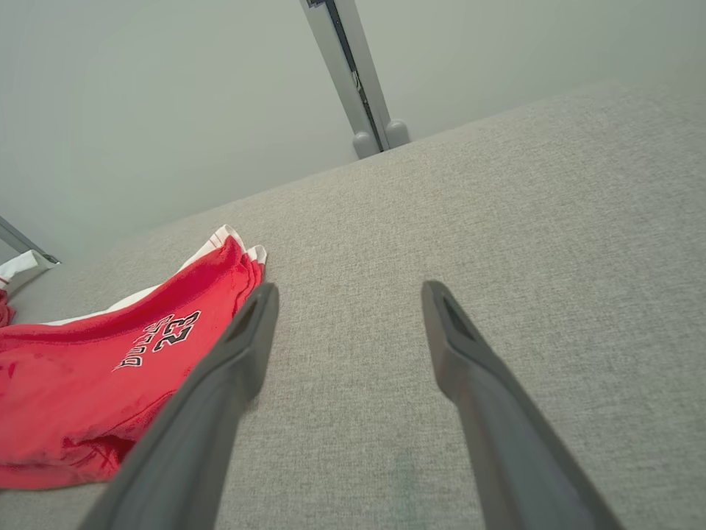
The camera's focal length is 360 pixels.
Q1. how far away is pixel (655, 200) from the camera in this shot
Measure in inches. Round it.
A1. 9 in

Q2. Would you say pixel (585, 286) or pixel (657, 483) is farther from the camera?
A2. Pixel (585, 286)

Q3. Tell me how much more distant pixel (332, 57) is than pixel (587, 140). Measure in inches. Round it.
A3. 14 in

